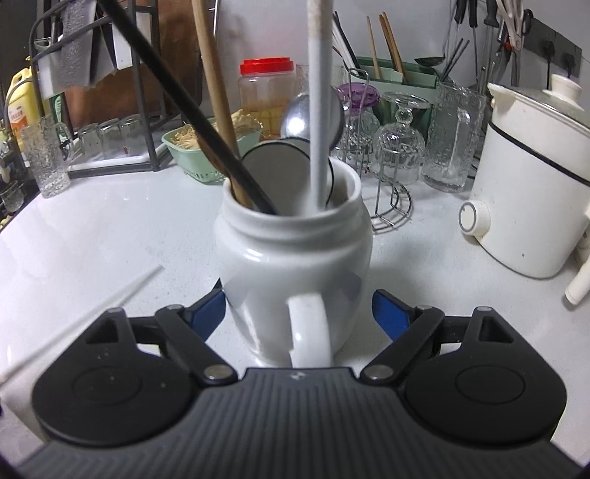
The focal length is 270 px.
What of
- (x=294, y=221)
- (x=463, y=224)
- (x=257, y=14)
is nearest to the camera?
(x=294, y=221)

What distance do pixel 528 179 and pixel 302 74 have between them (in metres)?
0.367

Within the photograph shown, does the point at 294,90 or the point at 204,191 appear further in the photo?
the point at 294,90

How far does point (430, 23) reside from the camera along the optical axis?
364 mm

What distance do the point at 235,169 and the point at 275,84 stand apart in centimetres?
37.3

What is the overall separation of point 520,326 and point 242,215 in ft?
0.882

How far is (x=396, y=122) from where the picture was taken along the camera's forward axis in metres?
0.300

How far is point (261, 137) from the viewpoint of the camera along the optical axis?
41.7cm

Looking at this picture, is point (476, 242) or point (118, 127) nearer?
point (476, 242)

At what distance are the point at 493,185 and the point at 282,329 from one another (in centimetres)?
26.4

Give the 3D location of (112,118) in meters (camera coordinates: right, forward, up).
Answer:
(-0.381, 0.433, 0.221)

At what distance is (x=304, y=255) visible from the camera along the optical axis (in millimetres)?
98

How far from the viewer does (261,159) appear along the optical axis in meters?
0.104

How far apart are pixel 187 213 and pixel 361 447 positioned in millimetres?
336

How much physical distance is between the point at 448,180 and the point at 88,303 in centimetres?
46.8

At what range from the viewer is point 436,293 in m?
0.225

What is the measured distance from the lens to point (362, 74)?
1.210 ft

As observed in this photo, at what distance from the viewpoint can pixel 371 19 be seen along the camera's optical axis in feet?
1.250

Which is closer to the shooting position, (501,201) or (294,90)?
(501,201)

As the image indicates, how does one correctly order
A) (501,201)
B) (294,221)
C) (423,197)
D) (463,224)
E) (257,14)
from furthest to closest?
1. (257,14)
2. (423,197)
3. (463,224)
4. (501,201)
5. (294,221)

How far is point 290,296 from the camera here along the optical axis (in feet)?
0.330

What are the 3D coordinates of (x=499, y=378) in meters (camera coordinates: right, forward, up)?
(0.047, 0.043, -0.035)

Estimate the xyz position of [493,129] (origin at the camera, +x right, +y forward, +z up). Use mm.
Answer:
(212, 225, 105)
